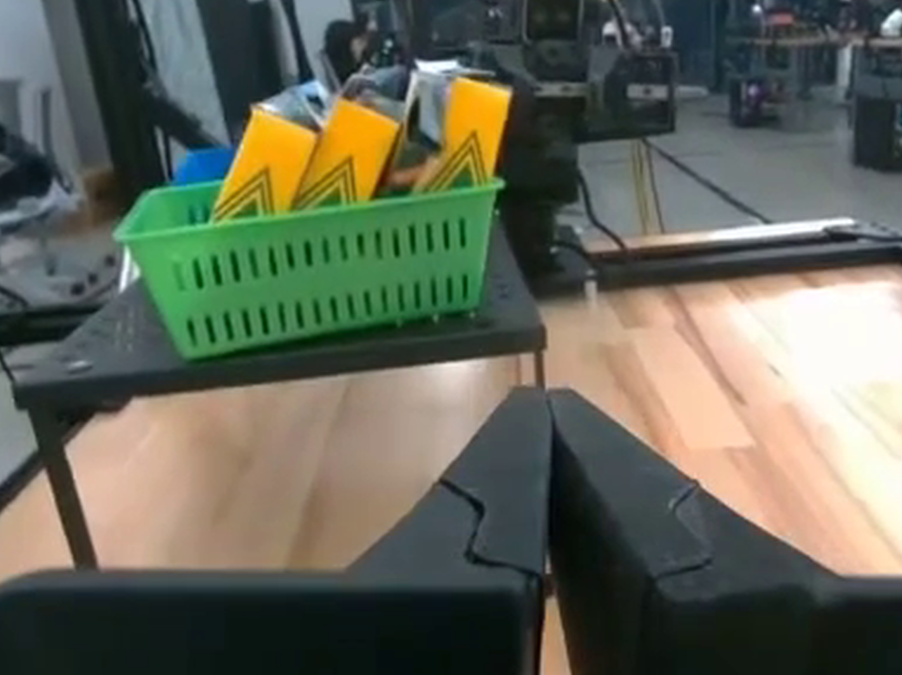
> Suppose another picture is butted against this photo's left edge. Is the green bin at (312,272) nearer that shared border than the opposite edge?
Yes.
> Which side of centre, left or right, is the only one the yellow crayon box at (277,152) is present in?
Left.
